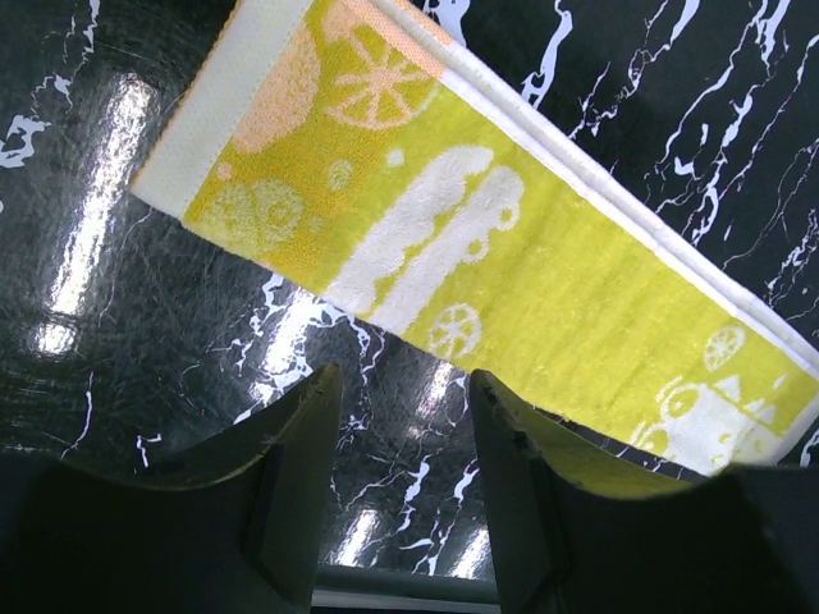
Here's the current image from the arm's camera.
left or right from the fingertips to the towel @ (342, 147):
left
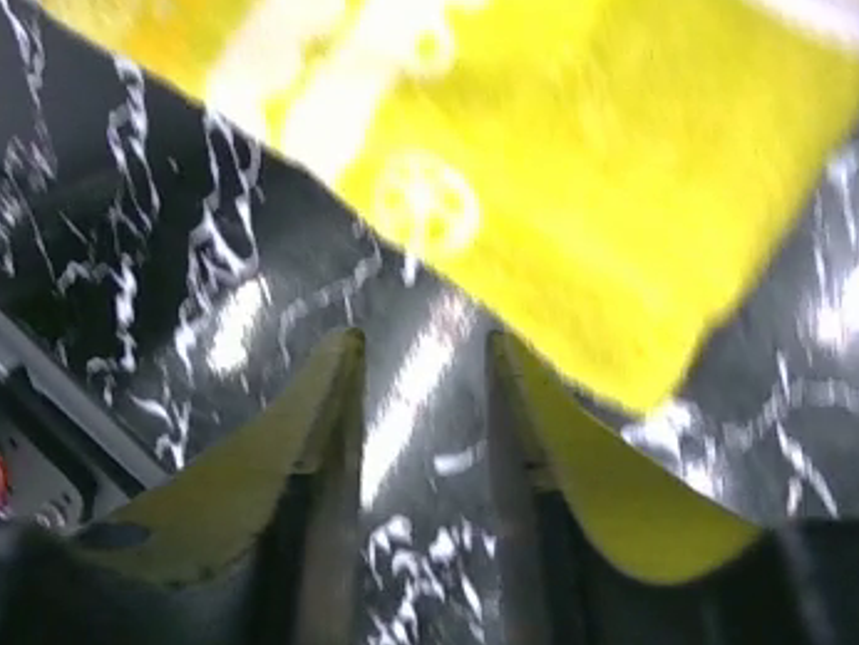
left or right from the fingertips to the fuzzy yellow towel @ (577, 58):
right
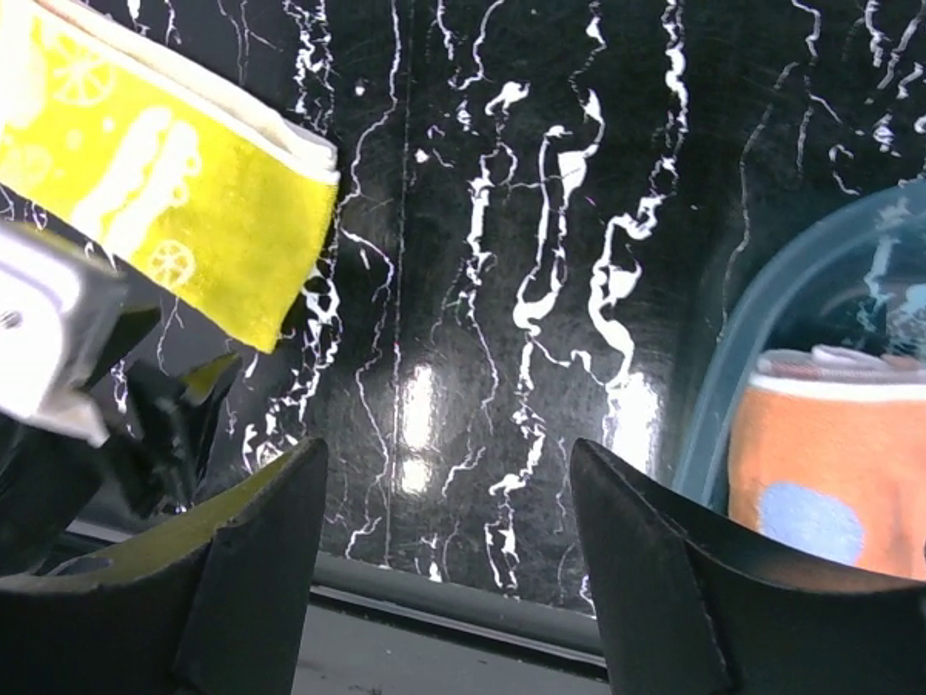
left or right from the fingertips to the towel @ (837, 443):
right
